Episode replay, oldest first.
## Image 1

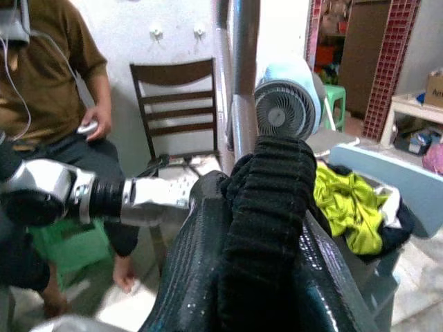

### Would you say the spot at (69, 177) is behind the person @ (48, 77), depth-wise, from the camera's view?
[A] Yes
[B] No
[B] No

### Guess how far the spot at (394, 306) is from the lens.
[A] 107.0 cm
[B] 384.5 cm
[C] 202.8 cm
[A] 107.0 cm

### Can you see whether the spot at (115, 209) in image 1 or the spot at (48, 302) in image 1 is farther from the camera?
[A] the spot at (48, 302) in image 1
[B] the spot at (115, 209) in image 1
[A] the spot at (48, 302) in image 1

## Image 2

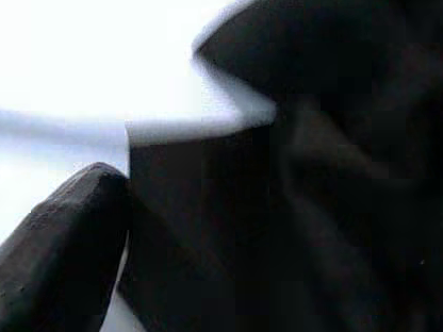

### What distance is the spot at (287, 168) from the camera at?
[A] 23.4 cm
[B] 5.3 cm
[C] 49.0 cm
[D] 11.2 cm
[D] 11.2 cm

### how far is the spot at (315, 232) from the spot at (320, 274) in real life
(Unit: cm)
1.0 cm

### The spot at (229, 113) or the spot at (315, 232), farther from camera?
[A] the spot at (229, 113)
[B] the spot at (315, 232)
[A] the spot at (229, 113)

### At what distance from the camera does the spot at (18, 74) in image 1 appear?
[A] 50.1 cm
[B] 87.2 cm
[B] 87.2 cm

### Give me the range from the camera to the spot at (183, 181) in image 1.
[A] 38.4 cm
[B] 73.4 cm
[A] 38.4 cm

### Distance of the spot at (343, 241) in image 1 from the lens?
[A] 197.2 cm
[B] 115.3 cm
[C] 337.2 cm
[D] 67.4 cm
[D] 67.4 cm

